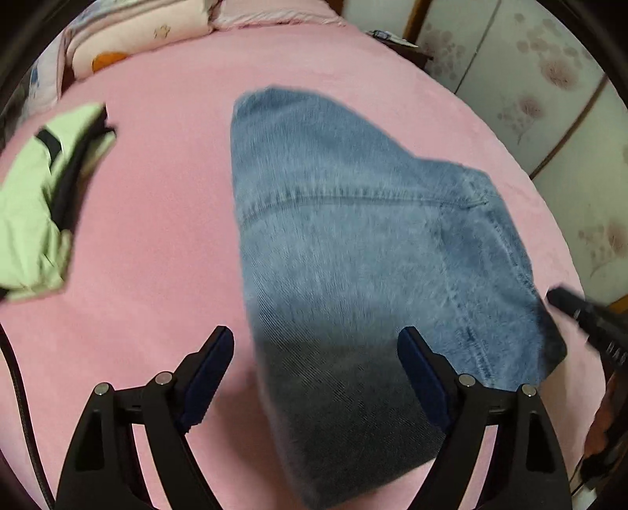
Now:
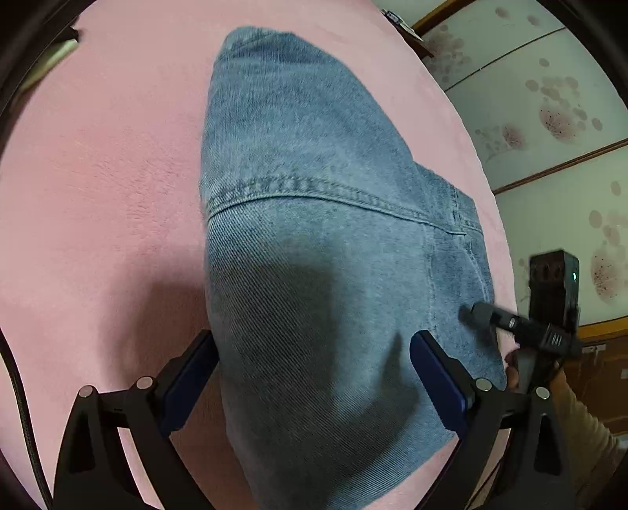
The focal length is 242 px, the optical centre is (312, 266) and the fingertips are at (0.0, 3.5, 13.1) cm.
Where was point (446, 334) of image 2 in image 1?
[473, 303]
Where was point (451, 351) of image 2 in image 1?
[483, 321]
